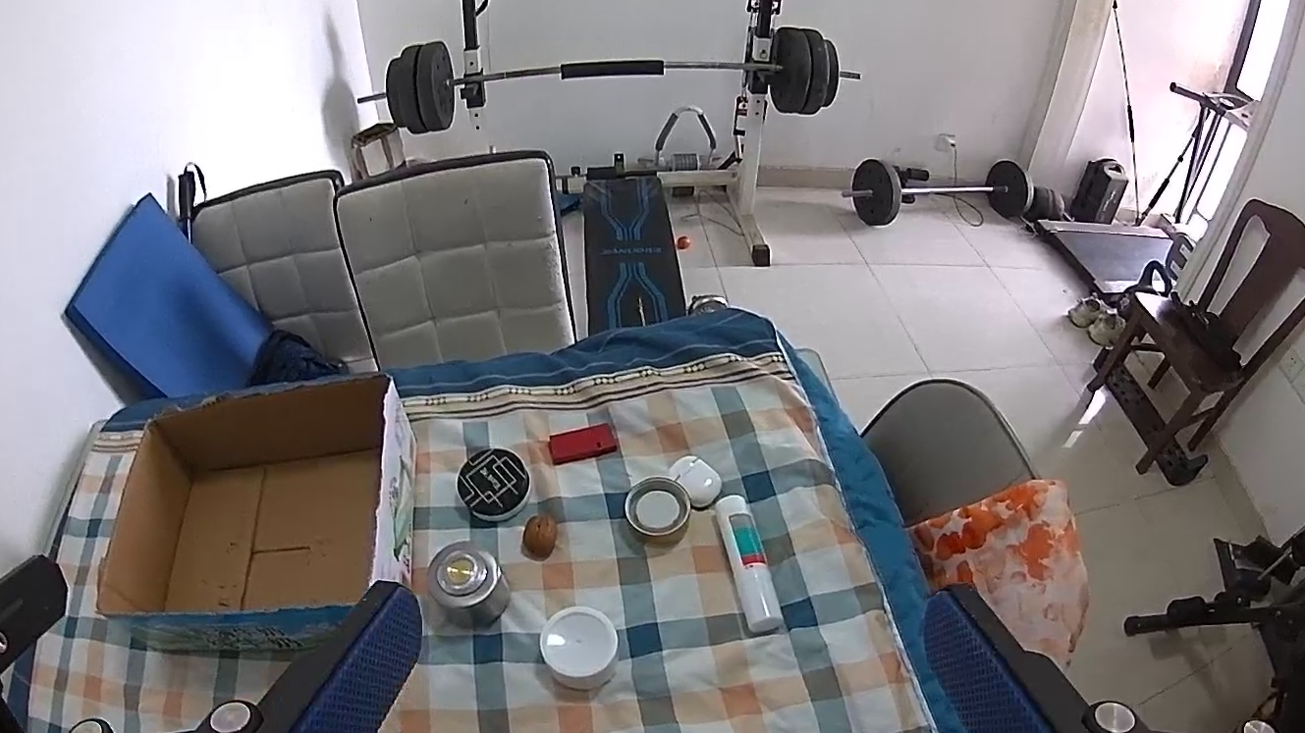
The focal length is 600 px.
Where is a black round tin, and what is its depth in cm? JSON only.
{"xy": [493, 484], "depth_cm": 62.5}
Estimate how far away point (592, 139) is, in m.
2.300
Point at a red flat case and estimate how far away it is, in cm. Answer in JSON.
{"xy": [581, 445], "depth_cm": 67.4}
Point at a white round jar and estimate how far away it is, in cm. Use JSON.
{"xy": [579, 646], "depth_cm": 50.3}
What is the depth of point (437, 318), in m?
1.108
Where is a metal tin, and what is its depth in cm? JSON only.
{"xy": [468, 584], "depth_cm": 52.1}
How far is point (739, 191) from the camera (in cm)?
235.4
